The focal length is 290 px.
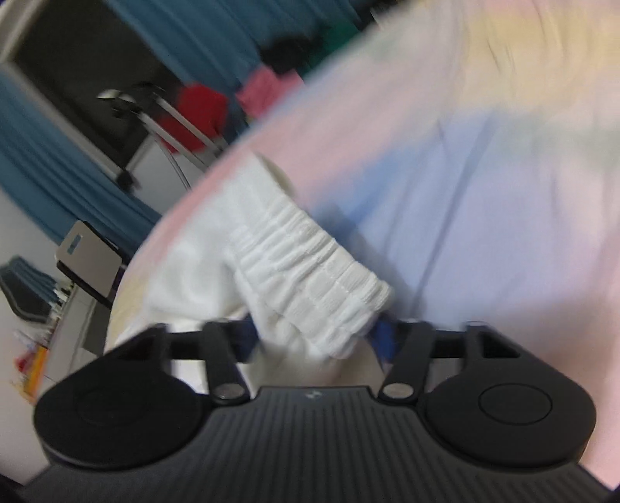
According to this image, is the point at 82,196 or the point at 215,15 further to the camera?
the point at 82,196

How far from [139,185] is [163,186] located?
18.3 cm

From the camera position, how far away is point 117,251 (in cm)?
143.2

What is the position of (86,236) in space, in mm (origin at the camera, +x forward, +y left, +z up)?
(1219, 1271, 57)

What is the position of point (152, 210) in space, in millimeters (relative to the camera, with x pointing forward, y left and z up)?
(1743, 1132, 249)

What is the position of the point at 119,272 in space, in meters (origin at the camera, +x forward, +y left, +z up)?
(1.378, 1.143, -0.146)

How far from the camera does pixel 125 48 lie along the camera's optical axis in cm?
111.8

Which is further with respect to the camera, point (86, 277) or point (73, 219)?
point (73, 219)

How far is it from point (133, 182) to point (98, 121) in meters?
0.523

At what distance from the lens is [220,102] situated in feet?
3.720

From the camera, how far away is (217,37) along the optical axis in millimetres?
1157

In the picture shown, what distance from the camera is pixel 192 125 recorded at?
114.8 centimetres

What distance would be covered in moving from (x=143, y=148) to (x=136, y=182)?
246mm

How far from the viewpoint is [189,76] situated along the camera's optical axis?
4.065ft

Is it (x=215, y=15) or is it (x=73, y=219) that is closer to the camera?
(x=215, y=15)

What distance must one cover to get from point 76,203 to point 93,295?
876 millimetres

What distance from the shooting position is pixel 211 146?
1.211 m

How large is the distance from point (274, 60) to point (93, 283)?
1444 mm

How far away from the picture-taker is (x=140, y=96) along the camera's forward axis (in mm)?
990

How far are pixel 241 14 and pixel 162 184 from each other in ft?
3.772

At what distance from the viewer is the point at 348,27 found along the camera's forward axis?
926 millimetres
